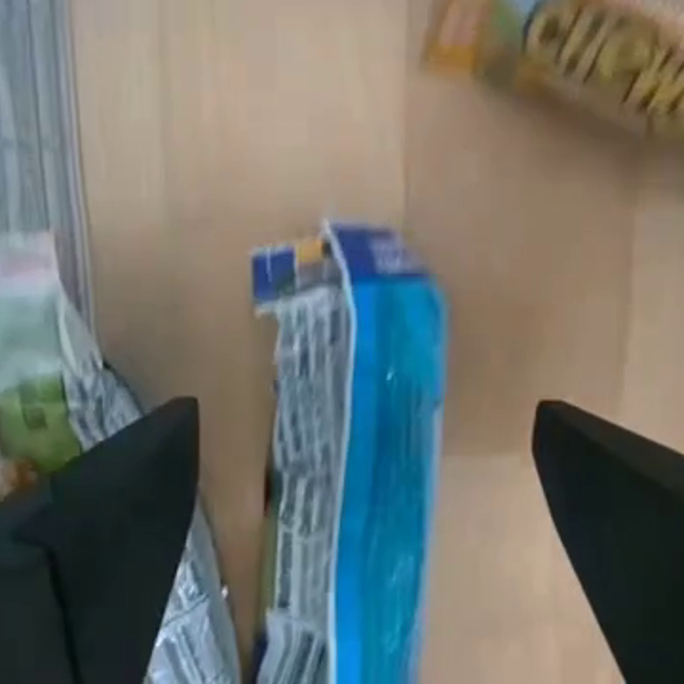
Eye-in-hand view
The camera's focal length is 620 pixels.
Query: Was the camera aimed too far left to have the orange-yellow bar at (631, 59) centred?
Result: Yes
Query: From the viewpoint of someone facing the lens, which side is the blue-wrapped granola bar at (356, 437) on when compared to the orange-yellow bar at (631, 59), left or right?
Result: Right
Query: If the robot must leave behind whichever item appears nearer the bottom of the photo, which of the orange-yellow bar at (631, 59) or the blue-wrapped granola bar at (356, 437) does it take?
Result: The orange-yellow bar
